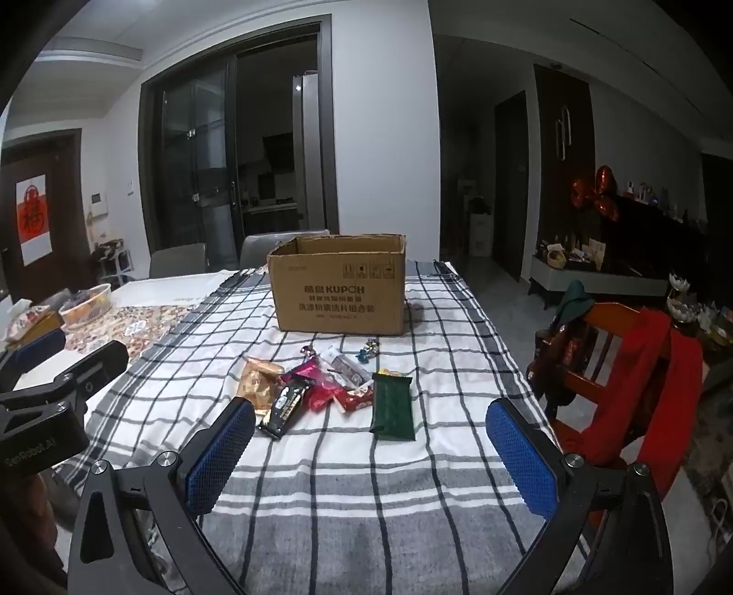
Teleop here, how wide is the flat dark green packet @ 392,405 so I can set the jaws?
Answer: 1.8 inches.
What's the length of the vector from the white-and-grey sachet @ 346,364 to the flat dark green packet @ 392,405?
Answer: 4.2 inches.
